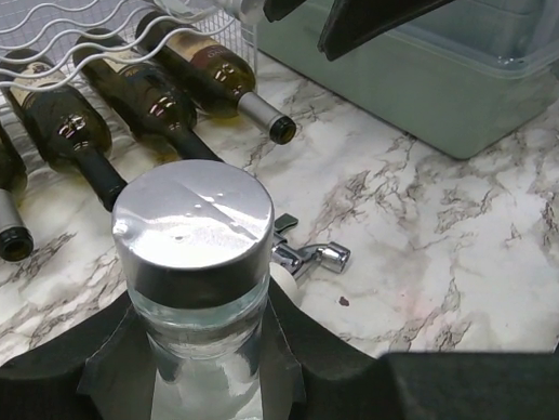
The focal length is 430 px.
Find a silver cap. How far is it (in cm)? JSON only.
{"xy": [194, 221], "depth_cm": 9.2}
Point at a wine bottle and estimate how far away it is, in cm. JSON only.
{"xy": [70, 134], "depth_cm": 41.1}
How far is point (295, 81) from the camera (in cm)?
58.5
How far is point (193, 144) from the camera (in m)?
0.414
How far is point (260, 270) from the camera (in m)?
0.094
